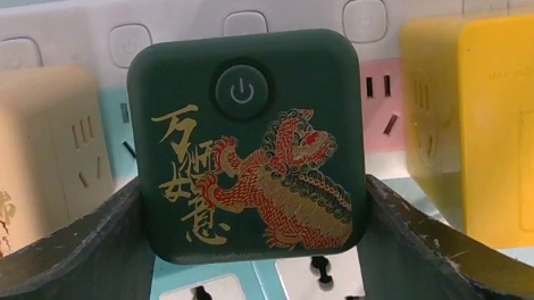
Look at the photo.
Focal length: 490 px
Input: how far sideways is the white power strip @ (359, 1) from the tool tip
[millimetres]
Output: 35 mm right
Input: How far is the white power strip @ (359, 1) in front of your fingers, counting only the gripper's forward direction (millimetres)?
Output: approximately 59 mm
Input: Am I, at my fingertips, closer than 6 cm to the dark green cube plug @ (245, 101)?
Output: yes
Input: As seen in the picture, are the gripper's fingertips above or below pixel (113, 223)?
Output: above
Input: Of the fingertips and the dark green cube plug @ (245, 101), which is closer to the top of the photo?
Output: the dark green cube plug @ (245, 101)
